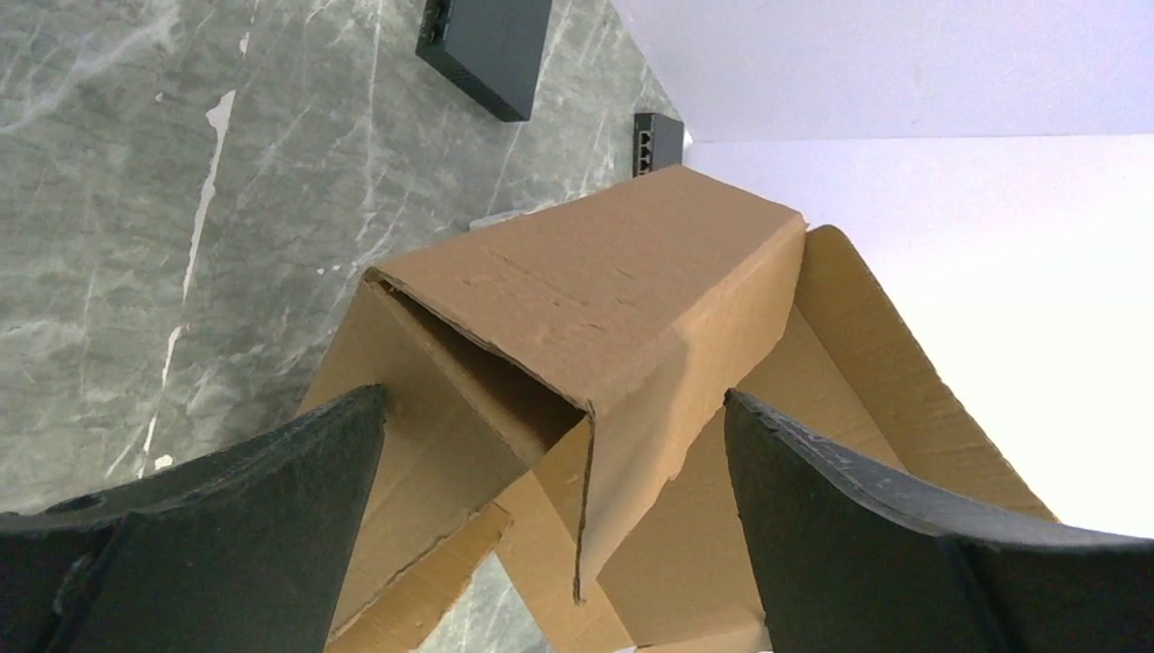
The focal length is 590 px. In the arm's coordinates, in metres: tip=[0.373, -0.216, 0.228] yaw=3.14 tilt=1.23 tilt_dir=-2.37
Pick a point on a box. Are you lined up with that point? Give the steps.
Box: pixel (562, 332)
Where the gripper would land, going straight down: (551, 399)
Gap right in the picture ~ -0.001 m
Gap up in the picture ~ 0.017 m
Picture right, in the arm's axes = (cos(yaw), sin(yaw)) = (cos(3.14), sin(3.14)) = (-1.000, 0.002)
Picture up, in the arm's axes = (-sin(yaw), cos(yaw)) = (-0.002, -1.000)
Move = gap right * picture right + gap up * picture up = -0.001 * (-1.000, 0.002) + 0.017 * (-0.002, -1.000) = (0.001, -0.017) m
Target = tip + move = (0.373, -0.216) + (0.001, -0.017) = (0.374, -0.233) m
Distance to move = sqrt(0.001**2 + (-0.017)**2) = 0.017 m
Lined up (within 0.02 m)? 0.017 < 0.02, so yes
